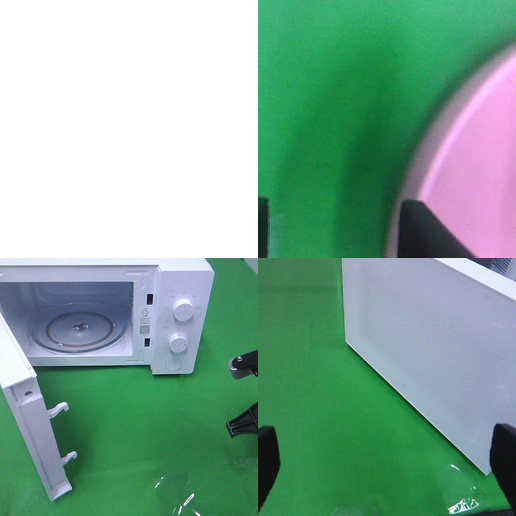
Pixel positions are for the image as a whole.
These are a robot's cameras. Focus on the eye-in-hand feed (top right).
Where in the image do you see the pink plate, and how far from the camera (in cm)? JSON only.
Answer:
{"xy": [496, 154], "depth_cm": 20.5}

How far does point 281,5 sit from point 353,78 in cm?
3.8

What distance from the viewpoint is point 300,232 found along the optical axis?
184mm

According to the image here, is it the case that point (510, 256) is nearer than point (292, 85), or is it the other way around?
point (292, 85)

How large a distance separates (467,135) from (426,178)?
0.025m

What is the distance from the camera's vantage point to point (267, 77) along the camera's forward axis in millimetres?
174

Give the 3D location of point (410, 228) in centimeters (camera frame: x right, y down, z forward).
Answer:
(0.5, 2.0, 10.2)

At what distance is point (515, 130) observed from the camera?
208mm

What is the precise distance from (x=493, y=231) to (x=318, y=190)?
75 mm

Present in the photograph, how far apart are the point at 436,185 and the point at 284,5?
3.51 inches

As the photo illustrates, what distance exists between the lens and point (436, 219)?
0.351ft

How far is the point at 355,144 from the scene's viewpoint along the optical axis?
19.0 cm

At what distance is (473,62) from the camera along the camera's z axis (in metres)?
0.210

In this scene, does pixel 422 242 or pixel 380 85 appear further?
pixel 380 85

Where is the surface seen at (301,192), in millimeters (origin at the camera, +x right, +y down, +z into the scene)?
(-32, 24, 182)

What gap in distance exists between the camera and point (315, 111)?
182 mm

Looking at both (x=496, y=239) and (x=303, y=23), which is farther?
(x=496, y=239)

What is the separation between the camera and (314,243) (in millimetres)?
187
